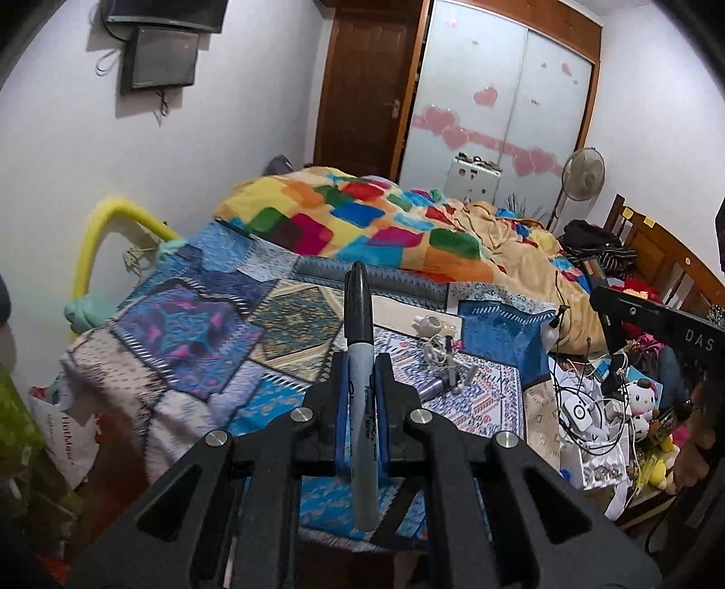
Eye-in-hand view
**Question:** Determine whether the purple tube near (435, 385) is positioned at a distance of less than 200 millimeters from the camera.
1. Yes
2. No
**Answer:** 2

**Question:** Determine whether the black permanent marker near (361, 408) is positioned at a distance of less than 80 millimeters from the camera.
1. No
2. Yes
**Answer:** 1

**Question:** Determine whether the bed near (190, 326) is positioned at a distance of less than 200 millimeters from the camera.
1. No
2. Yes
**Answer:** 1

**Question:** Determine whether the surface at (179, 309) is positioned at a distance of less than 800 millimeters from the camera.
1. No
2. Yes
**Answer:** 2

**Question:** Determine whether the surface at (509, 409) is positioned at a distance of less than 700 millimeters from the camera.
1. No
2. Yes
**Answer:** 2

